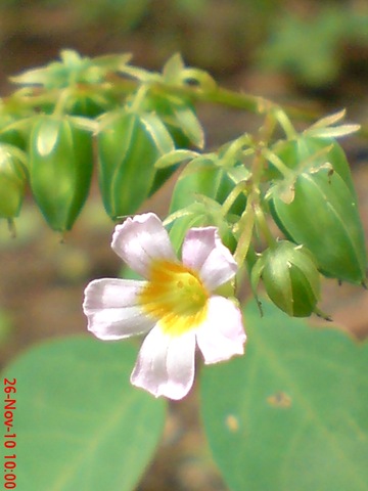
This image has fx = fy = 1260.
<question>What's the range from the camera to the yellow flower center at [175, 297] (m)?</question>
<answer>0.084</answer>
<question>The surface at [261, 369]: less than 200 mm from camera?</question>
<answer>Yes</answer>
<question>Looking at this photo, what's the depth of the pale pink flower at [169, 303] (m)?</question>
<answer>0.084</answer>
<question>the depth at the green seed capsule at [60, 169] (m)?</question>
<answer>0.093</answer>
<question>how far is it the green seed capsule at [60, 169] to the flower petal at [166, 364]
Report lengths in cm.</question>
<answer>2.0</answer>
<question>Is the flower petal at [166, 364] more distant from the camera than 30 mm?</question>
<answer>Yes</answer>
